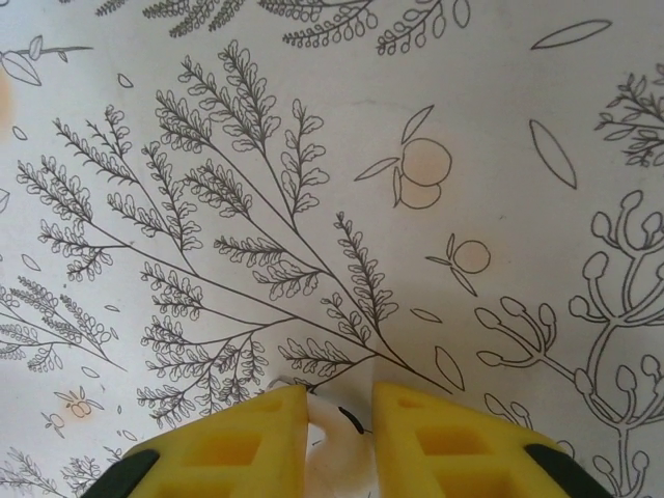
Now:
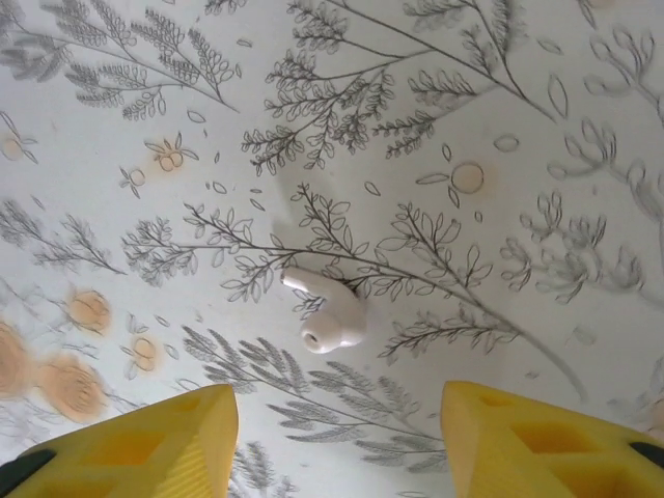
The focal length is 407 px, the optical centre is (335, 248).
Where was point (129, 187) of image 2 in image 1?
[52, 428]
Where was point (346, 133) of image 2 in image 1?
[230, 395]
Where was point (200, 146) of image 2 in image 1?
[102, 398]
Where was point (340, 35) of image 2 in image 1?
[198, 303]
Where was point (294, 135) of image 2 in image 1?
[182, 394]
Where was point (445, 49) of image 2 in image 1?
[309, 318]
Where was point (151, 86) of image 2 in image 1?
[44, 343]
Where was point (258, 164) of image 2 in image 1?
[158, 418]
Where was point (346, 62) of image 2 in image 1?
[211, 329]
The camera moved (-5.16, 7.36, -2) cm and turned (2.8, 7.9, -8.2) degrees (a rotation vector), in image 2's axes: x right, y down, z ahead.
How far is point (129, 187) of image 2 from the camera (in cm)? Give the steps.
Match in image 1: (52, 428)
Lens distortion: small
Without the rotation = (52, 428) rotated by (-2.8, -7.9, 8.2) degrees = (-78, 423)
Shift in y = 423 - 187 = 236 px
Pixels from centre = 423 - 248 = 175 px
Depth = (focal length * move down - pixels from centre * move ahead) / shift = (407 * 7.36 - 175 * (-2)) / 236 = (2995.52 - (-350)) / 236 = 3345.52 / 236 = 14.2 cm
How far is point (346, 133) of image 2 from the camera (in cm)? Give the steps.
Match in image 1: (230, 395)
Lens distortion: small
Without the rotation = (230, 395) rotated by (-2.8, -7.9, 8.2) degrees = (142, 404)
Shift in y = 404 - 133 = 271 px
Pixels from centre = 404 - 248 = 156 px
Depth = (focal length * move down - pixels from centre * move ahead) / shift = (407 * 7.36 - 156 * (-2)) / 271 = (2995.52 - (-312)) / 271 = 3307.52 / 271 = 12.2 cm
